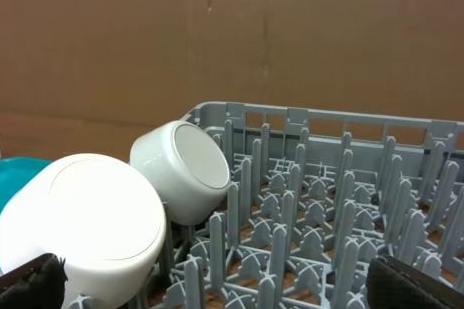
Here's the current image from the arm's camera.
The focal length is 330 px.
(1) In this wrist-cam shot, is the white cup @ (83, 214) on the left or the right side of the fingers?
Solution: left
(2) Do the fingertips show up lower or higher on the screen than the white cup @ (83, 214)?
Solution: lower
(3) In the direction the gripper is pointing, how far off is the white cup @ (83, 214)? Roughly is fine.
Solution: 11cm
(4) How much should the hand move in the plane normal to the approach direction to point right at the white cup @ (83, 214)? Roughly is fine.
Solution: 9cm to the left, 6cm down
